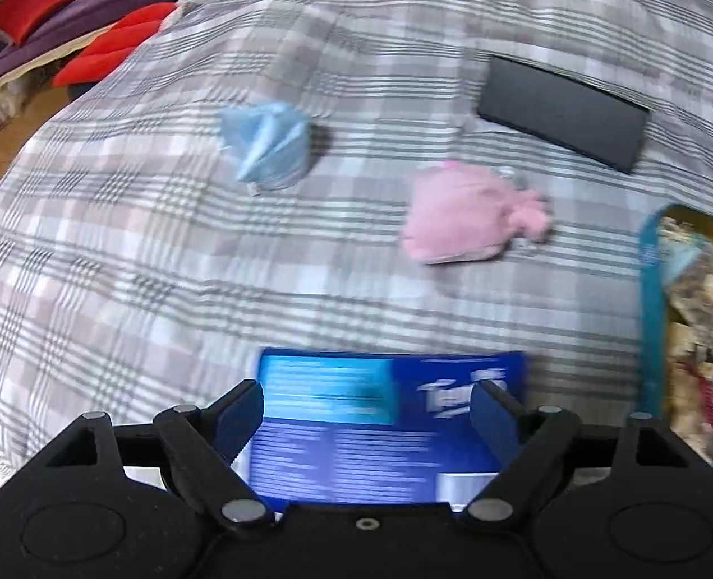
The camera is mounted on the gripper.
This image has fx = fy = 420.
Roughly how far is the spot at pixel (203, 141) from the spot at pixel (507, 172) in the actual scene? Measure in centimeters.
about 29.8 cm
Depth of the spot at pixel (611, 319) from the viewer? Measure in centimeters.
about 26.6 cm
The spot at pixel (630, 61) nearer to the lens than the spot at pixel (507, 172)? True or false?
false
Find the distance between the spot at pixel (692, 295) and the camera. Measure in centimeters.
about 23.0 cm
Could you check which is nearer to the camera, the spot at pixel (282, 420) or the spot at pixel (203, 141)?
the spot at pixel (282, 420)
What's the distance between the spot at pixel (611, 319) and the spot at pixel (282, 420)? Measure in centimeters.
about 23.7 cm
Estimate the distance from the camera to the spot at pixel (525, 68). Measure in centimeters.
about 32.7 cm
